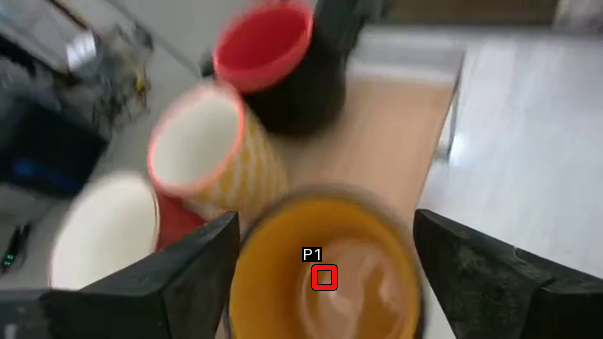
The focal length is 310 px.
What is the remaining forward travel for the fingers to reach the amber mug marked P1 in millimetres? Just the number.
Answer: 103
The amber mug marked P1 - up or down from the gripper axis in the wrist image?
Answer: down
